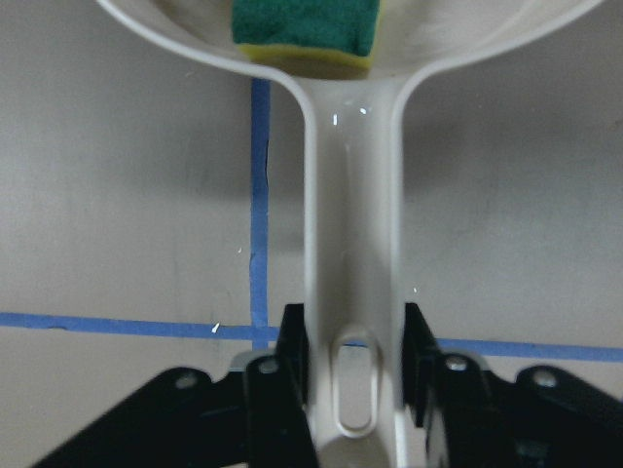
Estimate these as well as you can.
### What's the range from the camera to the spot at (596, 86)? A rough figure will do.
24 centimeters

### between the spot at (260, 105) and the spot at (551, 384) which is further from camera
the spot at (260, 105)

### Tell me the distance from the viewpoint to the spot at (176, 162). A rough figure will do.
25 centimeters

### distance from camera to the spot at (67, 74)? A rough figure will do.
24 centimeters

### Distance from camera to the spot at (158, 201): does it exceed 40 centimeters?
no

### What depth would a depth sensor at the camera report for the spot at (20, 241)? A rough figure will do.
27 centimeters

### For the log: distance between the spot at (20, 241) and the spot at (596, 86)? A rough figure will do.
33 centimeters

